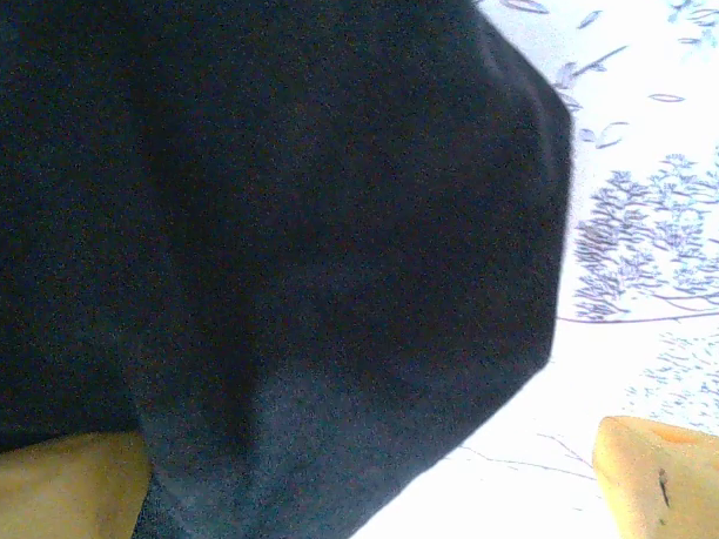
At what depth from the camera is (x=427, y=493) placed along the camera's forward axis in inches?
4.72

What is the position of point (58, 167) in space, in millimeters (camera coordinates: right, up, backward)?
(-65, 22, -99)

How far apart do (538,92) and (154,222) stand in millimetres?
94

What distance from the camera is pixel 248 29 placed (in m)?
0.10

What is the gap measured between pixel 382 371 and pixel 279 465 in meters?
0.03

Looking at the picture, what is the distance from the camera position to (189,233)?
105 mm

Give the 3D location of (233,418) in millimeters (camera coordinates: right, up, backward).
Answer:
(-29, -34, -105)

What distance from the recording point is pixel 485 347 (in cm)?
11.1

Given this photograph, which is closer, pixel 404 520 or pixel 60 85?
pixel 60 85

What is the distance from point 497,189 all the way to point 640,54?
0.159 feet

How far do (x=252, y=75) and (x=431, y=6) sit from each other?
0.04 m

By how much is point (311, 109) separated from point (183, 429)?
7.7 centimetres

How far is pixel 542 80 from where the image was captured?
0.11 meters

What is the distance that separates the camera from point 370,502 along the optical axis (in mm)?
116

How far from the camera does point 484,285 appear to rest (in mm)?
109

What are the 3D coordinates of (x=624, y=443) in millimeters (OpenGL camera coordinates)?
(49, -32, -83)

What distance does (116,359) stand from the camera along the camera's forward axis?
0.324 feet

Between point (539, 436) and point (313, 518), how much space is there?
2.41 inches

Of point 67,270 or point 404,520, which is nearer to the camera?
point 67,270

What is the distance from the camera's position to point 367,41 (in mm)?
105
